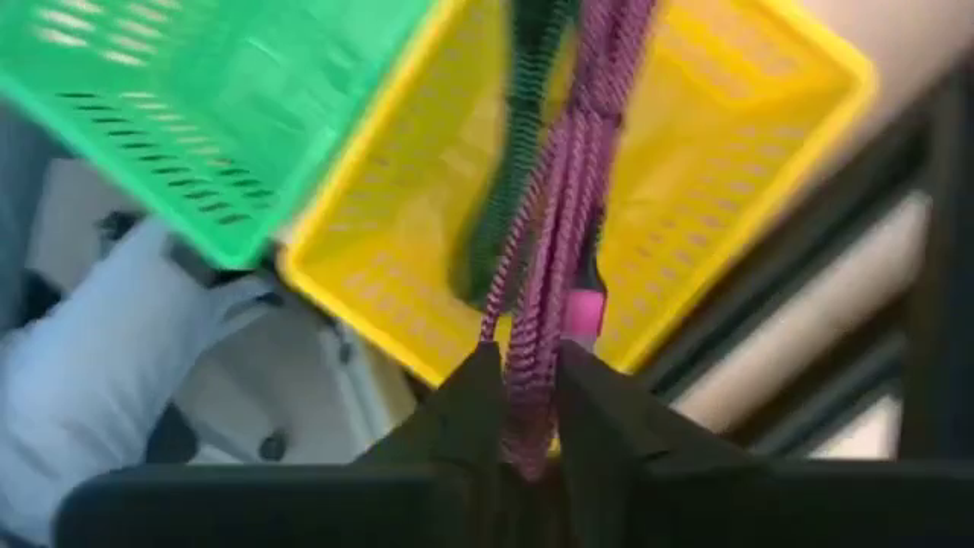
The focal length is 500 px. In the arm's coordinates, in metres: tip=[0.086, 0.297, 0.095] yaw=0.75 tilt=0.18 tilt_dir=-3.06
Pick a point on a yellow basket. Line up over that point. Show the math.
Yellow basket: pixel (746, 215)
Spot straight below the gripper: (531, 360)
Gap right in the picture: about 0.060 m
Gap up in the picture: about 0.028 m
Picture right, in the arm's axes = (cos(yaw), sin(yaw)) = (cos(0.75), sin(0.75)) = (0.732, 0.682)
Picture up, in the arm's axes = (-sin(yaw), cos(yaw)) = (-0.682, 0.732)
Move = gap right * picture right + gap up * picture up = 0.060 * (0.732, 0.682) + 0.028 * (-0.682, 0.732) = (0.025, 0.061) m
Target = tip + move = (0.086, 0.297) + (0.025, 0.061) = (0.111, 0.358) m
Distance to move = sqrt(0.025^2 + 0.061^2) = 0.066 m
Lined up to begin with (within 0.02 m)? 0.066 >= 0.02, so no
